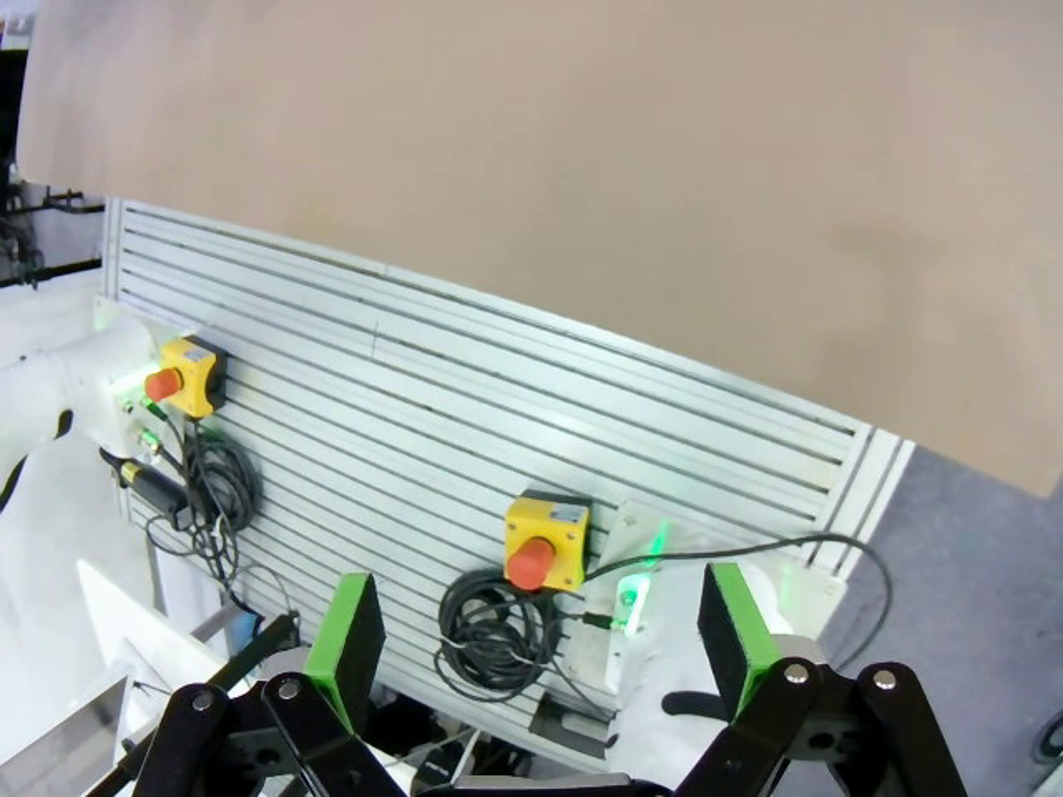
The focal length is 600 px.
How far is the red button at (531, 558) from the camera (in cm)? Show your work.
Real span ≈ 4.9 cm
Opposite edges: (518, 585), (543, 538)
Span in the image = sqrt((543 - 518)^2 + (585 - 538)^2) = 53 px
Distance from the camera = focal length * real span / span in the image = 600 * 4.9 / 53 = 55.5 cm
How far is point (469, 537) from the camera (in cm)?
65.5
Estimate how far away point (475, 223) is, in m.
0.397
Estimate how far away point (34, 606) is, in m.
0.865
